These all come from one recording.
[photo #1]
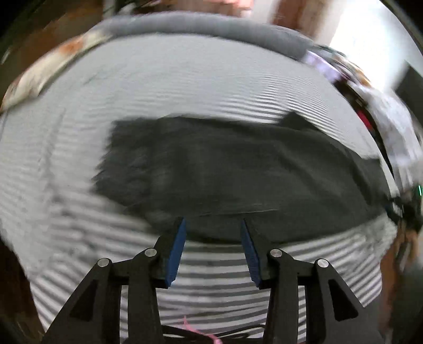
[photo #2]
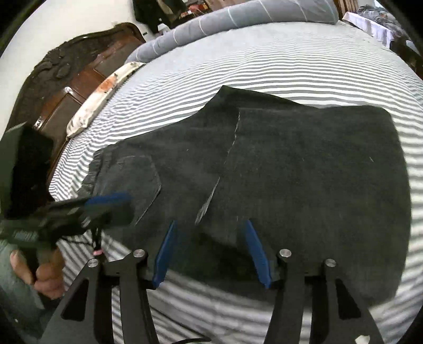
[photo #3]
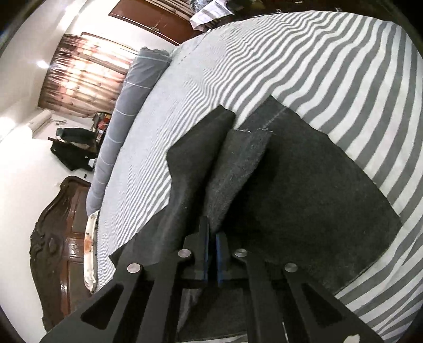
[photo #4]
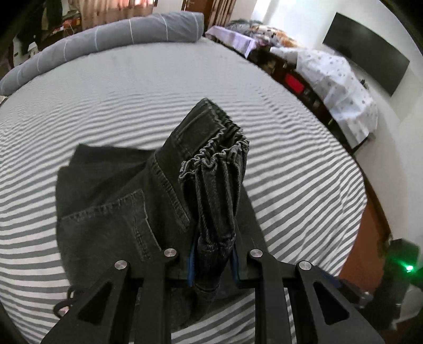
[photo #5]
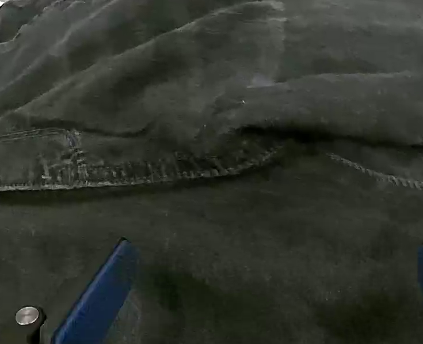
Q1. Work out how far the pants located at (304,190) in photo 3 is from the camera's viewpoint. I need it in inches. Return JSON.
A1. {"result_in": 3.1}

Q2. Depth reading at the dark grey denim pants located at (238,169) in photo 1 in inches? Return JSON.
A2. {"result_in": 8.2}

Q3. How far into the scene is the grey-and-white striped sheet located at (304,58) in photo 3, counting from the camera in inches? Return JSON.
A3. {"result_in": 3.8}

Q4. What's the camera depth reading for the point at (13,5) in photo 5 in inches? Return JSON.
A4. {"result_in": 9.8}

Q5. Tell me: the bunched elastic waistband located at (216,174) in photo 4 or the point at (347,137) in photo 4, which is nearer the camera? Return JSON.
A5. {"result": "bunched elastic waistband located at (216,174) in photo 4"}

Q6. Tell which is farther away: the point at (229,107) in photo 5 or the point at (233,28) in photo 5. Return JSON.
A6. {"result": "point at (233,28) in photo 5"}

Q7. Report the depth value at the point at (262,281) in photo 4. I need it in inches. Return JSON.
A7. {"result_in": 2.1}

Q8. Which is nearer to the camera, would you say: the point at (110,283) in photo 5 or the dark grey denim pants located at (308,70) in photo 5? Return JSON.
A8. {"result": "point at (110,283) in photo 5"}

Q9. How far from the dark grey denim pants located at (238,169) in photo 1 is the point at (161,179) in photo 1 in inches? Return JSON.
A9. {"result_in": 3.8}

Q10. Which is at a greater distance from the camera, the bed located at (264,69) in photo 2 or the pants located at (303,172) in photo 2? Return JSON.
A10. {"result": "bed"}

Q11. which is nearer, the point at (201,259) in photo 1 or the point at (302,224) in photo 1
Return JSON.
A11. {"result": "point at (201,259) in photo 1"}

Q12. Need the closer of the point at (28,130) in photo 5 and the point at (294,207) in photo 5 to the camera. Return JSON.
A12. {"result": "point at (294,207) in photo 5"}

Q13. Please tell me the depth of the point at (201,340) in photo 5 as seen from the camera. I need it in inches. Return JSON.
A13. {"result_in": 4.4}

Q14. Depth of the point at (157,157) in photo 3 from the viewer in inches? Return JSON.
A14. {"result_in": 10.8}

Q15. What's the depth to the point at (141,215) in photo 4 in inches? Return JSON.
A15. {"result_in": 5.9}

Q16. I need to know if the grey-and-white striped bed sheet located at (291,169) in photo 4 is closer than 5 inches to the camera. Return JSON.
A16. {"result": false}

